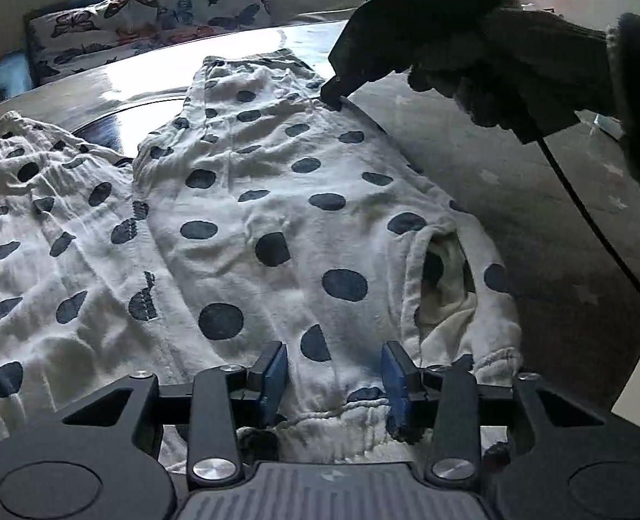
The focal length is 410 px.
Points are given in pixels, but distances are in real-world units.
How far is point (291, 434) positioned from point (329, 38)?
61.6 cm

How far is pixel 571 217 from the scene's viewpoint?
25.6 centimetres

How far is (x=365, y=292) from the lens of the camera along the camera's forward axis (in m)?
0.19

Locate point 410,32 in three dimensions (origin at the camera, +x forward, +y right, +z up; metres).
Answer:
(0.239, 0.059, 0.152)

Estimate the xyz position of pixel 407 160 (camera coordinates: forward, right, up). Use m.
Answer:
(0.300, 0.065, 0.075)

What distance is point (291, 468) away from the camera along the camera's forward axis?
64mm

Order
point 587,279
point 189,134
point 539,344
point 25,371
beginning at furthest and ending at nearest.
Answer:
point 189,134
point 587,279
point 539,344
point 25,371

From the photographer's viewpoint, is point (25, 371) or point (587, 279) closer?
point (25, 371)

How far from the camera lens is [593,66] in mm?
188

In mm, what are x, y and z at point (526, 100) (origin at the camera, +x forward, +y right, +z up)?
(225, 131, 102)

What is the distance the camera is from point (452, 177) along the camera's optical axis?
0.935 feet

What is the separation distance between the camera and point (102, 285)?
18.7cm

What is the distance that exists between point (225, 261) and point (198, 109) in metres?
0.22

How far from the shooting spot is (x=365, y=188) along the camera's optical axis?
0.826 ft

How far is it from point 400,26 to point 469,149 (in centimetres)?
12.7

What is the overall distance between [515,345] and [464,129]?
0.856 feet

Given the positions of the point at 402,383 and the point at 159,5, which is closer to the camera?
the point at 402,383

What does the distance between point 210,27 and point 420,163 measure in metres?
1.75

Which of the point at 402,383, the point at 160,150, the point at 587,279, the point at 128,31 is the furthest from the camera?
the point at 128,31

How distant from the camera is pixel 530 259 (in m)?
0.22

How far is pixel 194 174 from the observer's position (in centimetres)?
27.2

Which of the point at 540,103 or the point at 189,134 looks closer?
the point at 540,103

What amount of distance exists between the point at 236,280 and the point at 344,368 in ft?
0.23
